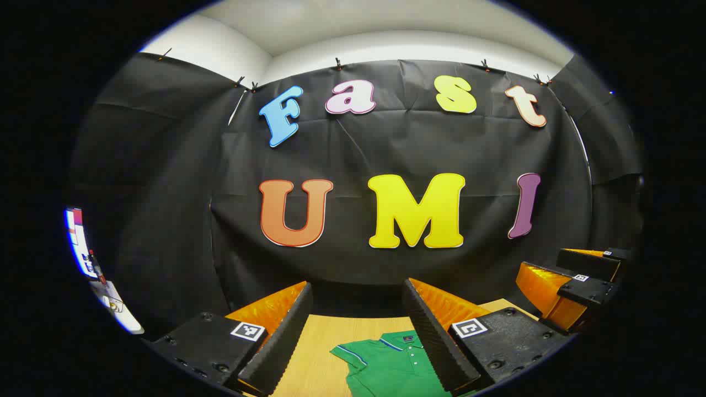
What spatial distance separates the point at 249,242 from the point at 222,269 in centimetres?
25.6

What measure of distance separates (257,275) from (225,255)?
180 mm

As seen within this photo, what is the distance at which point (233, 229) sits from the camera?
0.60 meters

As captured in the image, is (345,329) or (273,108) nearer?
(345,329)

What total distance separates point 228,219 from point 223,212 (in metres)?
0.05

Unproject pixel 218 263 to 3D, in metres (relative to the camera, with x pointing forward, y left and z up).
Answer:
(0.589, 0.611, -0.330)

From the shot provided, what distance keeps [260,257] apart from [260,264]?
33mm

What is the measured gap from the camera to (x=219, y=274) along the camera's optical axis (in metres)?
0.59

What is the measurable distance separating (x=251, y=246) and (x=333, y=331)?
46.6cm

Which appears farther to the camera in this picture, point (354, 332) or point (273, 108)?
point (273, 108)

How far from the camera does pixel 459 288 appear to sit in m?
0.54

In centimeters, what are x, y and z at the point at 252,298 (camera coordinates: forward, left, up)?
(58.0, 44.3, -49.3)

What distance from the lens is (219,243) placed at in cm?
59.5

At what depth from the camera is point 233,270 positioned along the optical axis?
1.934 feet

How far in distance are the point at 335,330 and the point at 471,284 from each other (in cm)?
57.2

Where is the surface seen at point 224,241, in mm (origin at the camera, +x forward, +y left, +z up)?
(597, 546, -199)

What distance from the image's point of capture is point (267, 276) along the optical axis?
588 millimetres

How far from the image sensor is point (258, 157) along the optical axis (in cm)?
62.5

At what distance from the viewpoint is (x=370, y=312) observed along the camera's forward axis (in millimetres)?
555

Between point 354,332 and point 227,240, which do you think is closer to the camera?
point 354,332

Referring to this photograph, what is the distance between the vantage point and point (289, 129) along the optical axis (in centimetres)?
61.9
